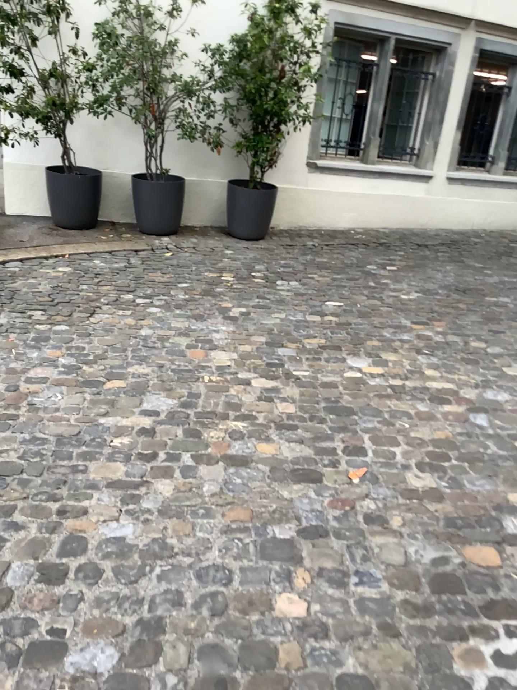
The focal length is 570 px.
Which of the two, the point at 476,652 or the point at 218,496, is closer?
the point at 476,652

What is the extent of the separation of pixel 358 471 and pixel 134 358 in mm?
1389

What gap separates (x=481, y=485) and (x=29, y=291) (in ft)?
10.3

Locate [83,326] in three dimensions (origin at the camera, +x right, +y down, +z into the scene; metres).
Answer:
(-1.04, -0.07, 3.40)

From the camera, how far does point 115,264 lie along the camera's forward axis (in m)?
4.72

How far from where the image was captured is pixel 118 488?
2023mm

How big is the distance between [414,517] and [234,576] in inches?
27.3

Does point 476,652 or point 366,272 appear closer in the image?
point 476,652

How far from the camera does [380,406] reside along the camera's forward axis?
2730 millimetres

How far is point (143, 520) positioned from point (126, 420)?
64 centimetres

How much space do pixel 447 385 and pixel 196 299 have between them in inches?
71.6

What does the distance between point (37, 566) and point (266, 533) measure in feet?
2.30

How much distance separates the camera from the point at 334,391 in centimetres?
285

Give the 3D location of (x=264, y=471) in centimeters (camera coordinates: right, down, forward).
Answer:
(2, 51, 218)

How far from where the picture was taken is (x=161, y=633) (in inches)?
58.3

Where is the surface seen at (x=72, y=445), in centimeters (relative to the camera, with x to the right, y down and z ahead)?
(-73, 43, 225)

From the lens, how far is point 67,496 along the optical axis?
1.97 m

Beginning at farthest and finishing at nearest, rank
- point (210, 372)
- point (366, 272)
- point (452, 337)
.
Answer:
point (366, 272) → point (452, 337) → point (210, 372)

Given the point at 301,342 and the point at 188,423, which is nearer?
the point at 188,423

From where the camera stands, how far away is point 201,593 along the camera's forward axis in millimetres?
1614

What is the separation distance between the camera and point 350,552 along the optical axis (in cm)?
180

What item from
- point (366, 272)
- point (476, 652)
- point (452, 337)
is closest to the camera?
point (476, 652)

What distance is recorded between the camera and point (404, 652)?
148 cm
